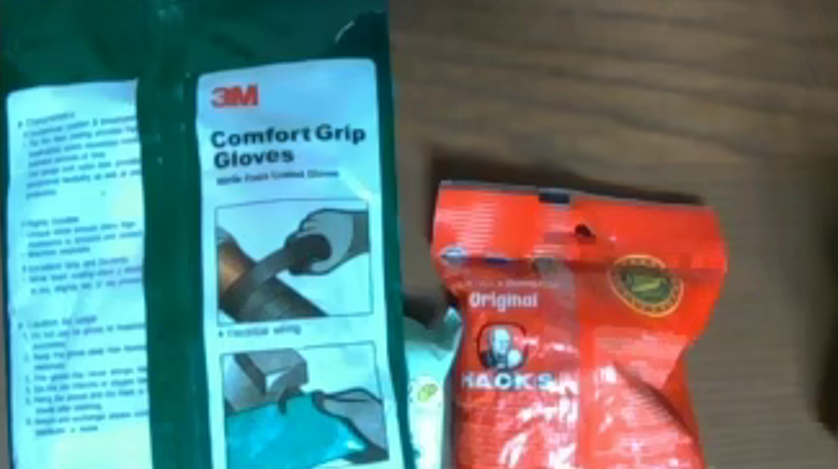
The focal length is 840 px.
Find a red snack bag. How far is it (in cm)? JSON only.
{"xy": [584, 274], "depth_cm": 30.2}
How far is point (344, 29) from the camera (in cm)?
28.7
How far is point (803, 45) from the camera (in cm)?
36.3
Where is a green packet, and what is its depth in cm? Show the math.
Location: (194, 70)
Edge pixels: (9, 349), (399, 314)
Size in pixels = √((399 - 9)² + (349 - 314)²) = 392 px
Actual size ≈ 13.1 cm
Depth = focal length · actual size / size in pixels = 840 · 13.1 / 392 = 28.1 cm
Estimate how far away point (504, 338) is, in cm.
29.0
